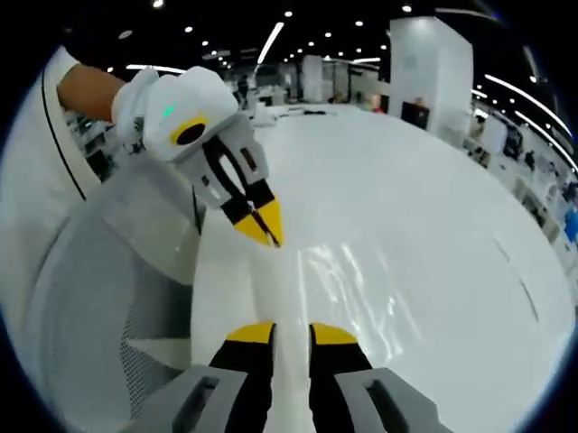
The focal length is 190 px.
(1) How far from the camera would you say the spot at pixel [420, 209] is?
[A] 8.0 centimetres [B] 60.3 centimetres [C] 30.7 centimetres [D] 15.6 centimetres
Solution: C
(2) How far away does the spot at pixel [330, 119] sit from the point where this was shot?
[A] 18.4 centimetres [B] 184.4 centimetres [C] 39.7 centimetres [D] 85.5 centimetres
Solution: D
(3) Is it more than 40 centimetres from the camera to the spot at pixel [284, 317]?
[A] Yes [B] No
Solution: B
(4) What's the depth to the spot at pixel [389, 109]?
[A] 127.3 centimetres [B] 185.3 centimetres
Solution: B
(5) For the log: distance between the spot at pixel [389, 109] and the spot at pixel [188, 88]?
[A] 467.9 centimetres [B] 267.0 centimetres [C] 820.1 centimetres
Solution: B
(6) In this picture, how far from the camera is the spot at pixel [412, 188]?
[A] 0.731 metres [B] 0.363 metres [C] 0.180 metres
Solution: B
